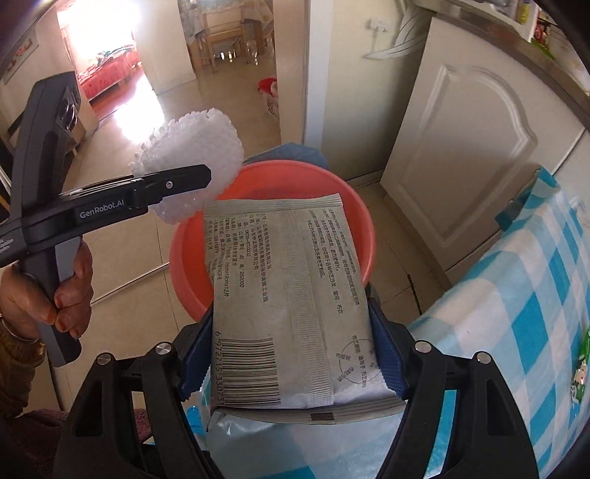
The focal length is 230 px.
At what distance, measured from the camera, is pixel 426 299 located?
68.3 cm

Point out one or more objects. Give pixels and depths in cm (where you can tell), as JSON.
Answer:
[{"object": "counter", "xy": [515, 301]}, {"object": "bin", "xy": [184, 258], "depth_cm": 22.0}, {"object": "packet", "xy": [288, 294], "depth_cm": 10.8}, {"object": "green wrapper", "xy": [578, 376]}]

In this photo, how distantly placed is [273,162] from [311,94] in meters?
0.297

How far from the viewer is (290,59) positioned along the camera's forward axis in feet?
1.379

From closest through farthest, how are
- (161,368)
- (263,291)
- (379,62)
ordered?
1. (161,368)
2. (263,291)
3. (379,62)

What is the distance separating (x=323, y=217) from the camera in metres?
0.142

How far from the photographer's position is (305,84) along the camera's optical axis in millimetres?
417

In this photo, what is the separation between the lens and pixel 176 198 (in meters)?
0.153

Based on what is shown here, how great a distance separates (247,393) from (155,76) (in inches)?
99.35

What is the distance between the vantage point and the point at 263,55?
1.859m

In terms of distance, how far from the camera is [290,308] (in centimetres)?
10.4

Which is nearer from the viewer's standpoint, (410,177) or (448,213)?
(448,213)

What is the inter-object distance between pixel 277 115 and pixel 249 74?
3.380ft

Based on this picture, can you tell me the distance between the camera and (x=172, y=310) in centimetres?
66.1

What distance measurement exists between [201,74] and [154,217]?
6.072 ft

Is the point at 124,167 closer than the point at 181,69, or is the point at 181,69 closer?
the point at 124,167

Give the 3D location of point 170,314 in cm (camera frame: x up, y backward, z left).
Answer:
(-23.9, -65.3, 42.7)

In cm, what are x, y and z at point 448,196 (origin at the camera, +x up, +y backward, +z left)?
(12.7, -50.6, -41.1)
